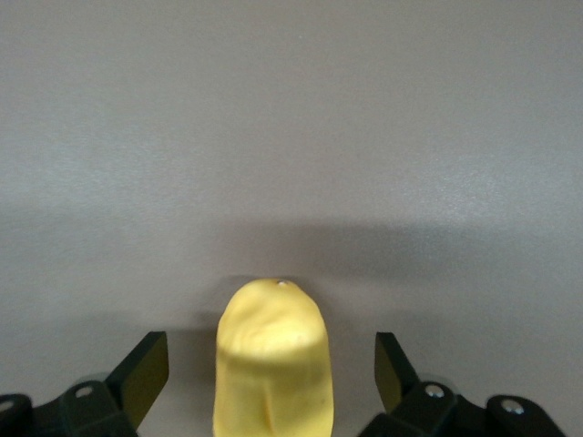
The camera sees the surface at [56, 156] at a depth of 175 millimetres.
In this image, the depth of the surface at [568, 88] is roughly 194 millimetres.
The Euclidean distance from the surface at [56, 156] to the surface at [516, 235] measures 243 millimetres.
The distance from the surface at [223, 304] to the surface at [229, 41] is 135 millimetres.
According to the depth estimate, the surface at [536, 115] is 192 millimetres from the camera.
